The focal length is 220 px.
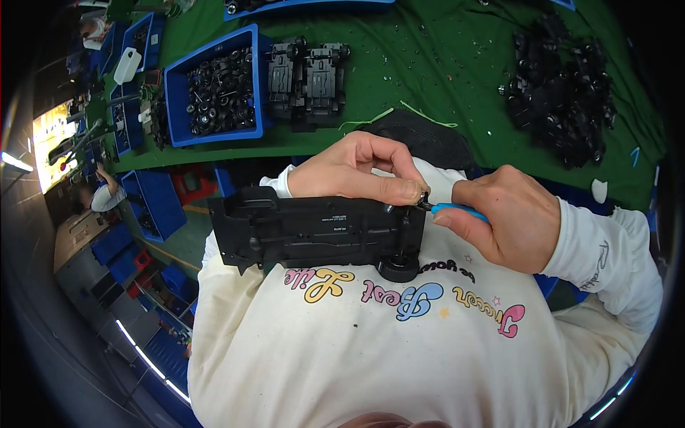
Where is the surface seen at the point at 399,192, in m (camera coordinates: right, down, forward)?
(0.046, -0.013, 0.161)

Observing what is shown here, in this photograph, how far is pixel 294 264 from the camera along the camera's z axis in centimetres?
19.6

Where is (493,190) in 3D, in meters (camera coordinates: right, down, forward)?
(0.108, -0.013, 0.125)

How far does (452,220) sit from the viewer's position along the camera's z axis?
5.80 inches

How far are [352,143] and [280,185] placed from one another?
75 millimetres

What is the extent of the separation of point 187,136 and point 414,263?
0.923 metres

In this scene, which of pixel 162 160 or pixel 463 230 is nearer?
pixel 463 230

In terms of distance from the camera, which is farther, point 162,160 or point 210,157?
point 162,160

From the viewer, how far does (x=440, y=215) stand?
0.500ft

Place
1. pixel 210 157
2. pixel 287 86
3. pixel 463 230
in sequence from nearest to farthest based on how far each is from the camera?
pixel 463 230, pixel 287 86, pixel 210 157

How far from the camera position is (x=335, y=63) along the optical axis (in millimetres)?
453

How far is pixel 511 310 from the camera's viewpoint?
15.8 cm

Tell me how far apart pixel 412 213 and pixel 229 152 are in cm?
77.5

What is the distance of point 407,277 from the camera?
191 mm

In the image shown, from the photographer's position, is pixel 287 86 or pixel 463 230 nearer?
pixel 463 230

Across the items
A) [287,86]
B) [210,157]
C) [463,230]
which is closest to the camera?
[463,230]

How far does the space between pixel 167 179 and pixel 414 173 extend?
1996mm

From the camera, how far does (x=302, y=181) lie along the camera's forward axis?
18.2cm

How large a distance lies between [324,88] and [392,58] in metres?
0.192

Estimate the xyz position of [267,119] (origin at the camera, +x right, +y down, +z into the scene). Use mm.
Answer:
(-203, -257, 572)

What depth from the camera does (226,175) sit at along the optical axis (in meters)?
1.110

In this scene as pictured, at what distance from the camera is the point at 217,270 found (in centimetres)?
24.8

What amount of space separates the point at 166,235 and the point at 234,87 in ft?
4.971
